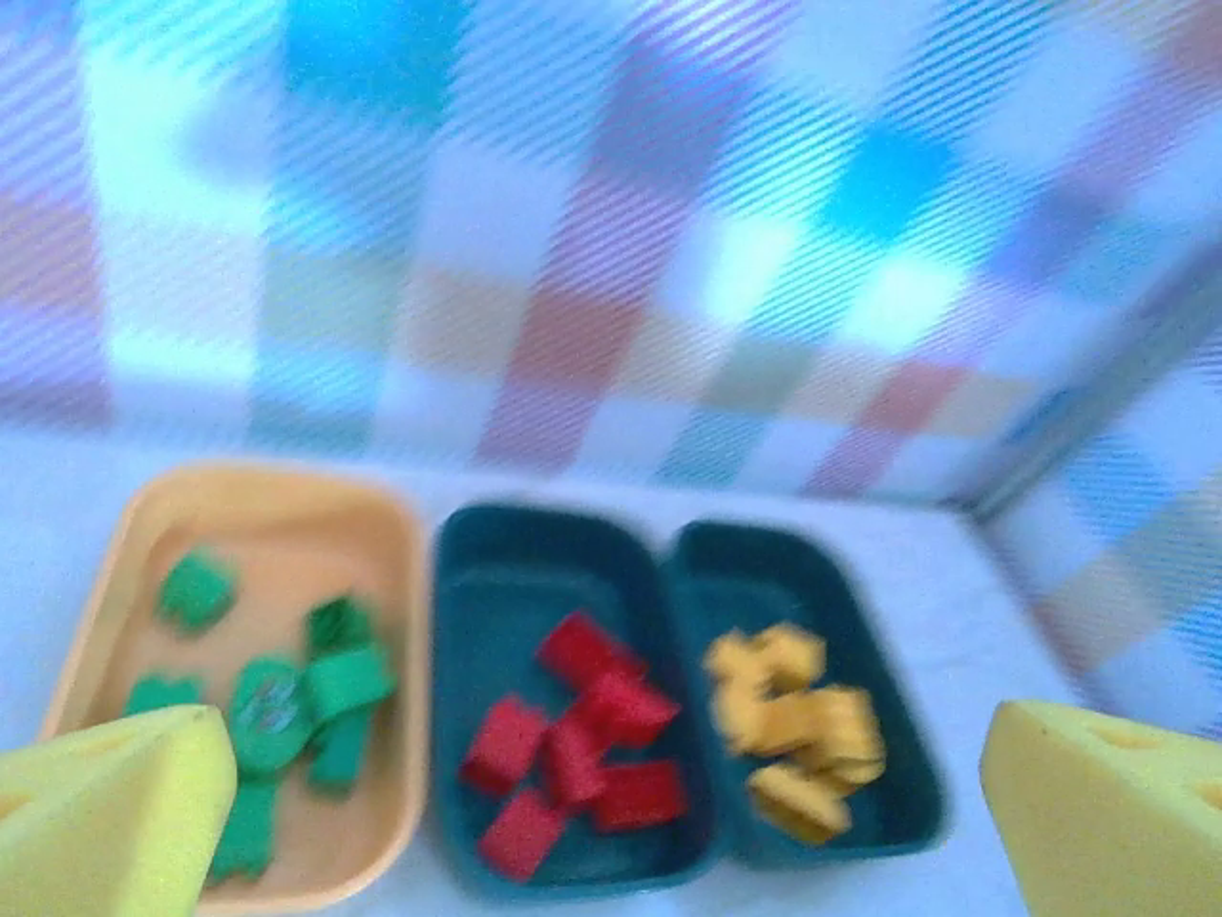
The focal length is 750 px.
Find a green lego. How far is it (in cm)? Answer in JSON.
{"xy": [201, 583], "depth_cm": 42.6}
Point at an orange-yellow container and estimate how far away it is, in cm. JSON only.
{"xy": [308, 535], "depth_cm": 49.2}
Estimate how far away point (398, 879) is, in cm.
38.8
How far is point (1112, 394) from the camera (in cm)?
75.1
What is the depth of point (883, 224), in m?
0.562
